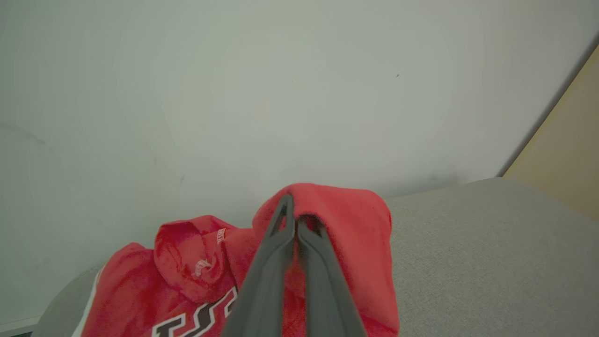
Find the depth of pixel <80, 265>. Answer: 35.8 cm
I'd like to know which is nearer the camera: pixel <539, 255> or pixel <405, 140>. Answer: Pixel <539, 255>
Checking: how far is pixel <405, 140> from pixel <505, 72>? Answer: 26.7 cm
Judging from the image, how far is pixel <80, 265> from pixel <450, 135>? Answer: 76.7 cm
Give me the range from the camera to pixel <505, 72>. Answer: 45.9 cm
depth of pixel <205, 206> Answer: 38.2 cm
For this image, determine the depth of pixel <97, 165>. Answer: 28.3 cm
